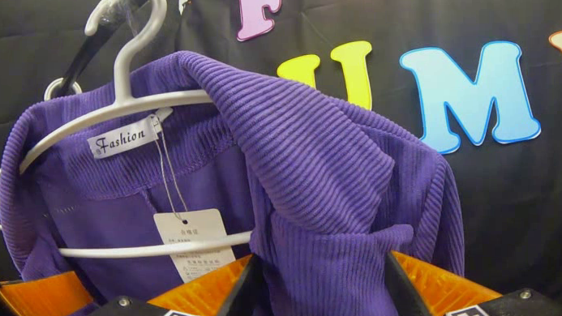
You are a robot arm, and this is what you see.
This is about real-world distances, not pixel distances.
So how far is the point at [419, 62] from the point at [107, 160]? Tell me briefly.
697 mm or so.
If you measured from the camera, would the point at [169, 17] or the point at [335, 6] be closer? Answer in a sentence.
The point at [335, 6] is closest.
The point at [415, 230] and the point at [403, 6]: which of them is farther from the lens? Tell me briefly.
The point at [403, 6], I'd say.
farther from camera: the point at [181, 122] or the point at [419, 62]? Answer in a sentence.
The farther one is the point at [419, 62].
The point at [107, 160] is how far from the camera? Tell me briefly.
Close to 167 mm.
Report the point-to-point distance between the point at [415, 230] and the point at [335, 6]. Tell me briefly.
Roughly 847 mm.
